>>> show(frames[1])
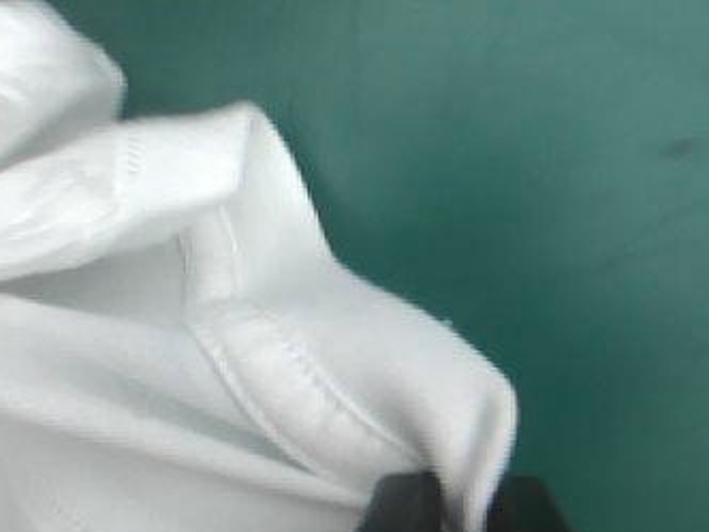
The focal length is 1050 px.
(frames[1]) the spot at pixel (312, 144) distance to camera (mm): 197
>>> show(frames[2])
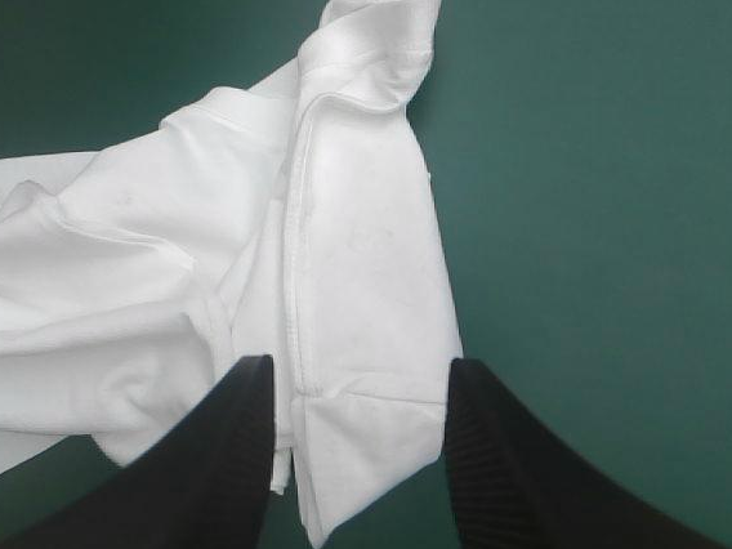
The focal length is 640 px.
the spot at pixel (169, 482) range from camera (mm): 78
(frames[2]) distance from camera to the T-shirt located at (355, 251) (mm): 265
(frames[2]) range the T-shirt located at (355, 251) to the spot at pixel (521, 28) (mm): 136
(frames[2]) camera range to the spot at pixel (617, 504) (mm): 76
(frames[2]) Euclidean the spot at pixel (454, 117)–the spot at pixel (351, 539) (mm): 201
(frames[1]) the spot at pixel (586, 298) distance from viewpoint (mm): 198
